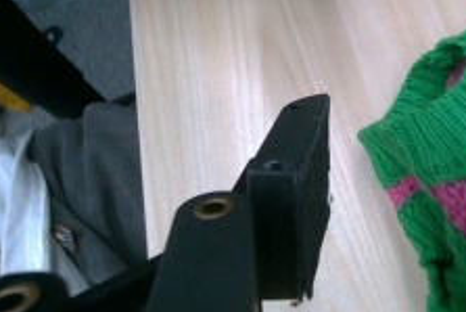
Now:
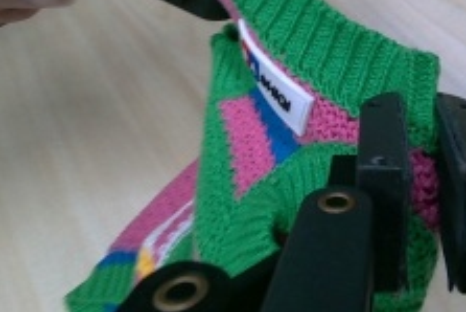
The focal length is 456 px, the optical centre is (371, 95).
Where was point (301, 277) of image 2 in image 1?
on the gripper
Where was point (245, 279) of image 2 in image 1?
on the gripper
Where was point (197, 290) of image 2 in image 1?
on the gripper
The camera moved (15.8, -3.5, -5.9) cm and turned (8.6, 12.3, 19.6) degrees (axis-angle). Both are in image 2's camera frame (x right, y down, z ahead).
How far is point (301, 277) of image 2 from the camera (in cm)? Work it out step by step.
In image 1: it moves with the camera, so can't triangulate
Estimated depth ≈ 5.5 cm
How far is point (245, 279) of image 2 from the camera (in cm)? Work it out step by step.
In image 1: it moves with the camera, so can't triangulate
Estimated depth ≈ 6.2 cm
